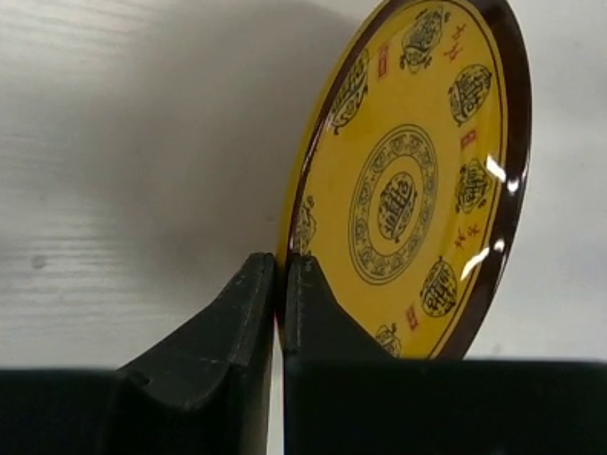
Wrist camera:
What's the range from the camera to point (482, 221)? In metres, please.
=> About 0.23m.
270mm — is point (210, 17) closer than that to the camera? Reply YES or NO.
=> YES
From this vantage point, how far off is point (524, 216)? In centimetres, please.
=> Approximately 34cm.
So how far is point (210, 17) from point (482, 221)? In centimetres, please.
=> Just about 12cm.
